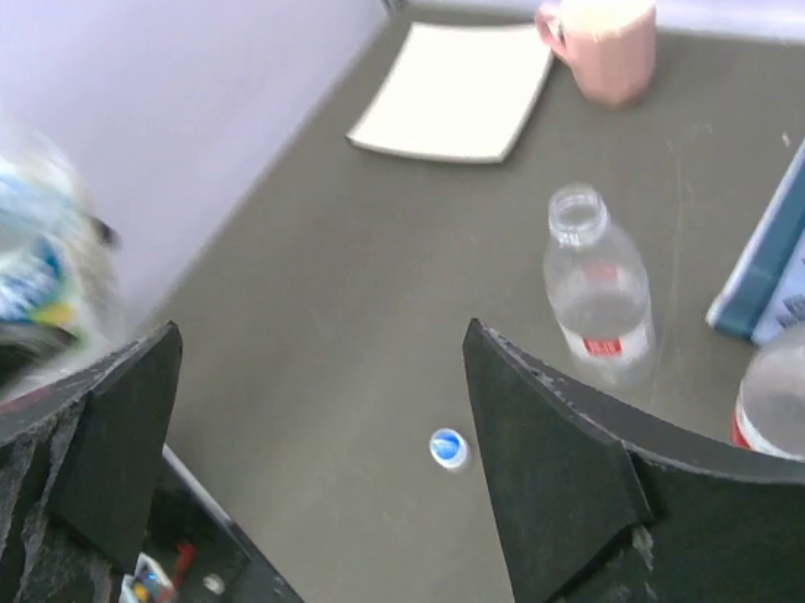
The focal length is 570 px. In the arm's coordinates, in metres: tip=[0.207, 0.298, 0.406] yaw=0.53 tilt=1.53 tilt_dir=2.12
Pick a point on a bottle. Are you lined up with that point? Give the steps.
Bottle: at (595, 273)
Where the gripper would land if lowered vertically: (558, 567)
Gap right in the picture ≈ 0.079 m
Gap up in the picture ≈ 0.129 m
Picture right, in the arm's axes = (cos(yaw), sin(yaw)) = (cos(0.53), sin(0.53)) = (0.863, 0.506)
Picture up, in the arm's axes = (-sin(yaw), cos(yaw)) = (-0.506, 0.863)
Move = gap right × picture right + gap up × picture up = 0.079 × (0.863, 0.506) + 0.129 × (-0.506, 0.863) = (0.003, 0.151) m
New position = tip + move = (0.207, 0.298) + (0.003, 0.151) = (0.210, 0.449) m
Distance to move = √(0.003² + 0.151²) = 0.151 m
Lined up (within 0.02 m)? 0.151 ≥ 0.02, so no
